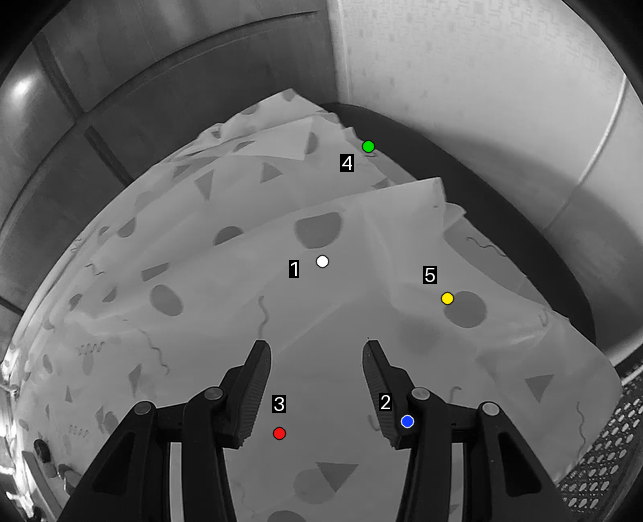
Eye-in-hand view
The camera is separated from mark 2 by 6 cm.
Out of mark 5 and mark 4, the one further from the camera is mark 4.
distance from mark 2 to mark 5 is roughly 10 cm
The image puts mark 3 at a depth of 15 cm.
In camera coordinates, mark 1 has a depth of 16 cm.
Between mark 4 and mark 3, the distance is 31 cm.
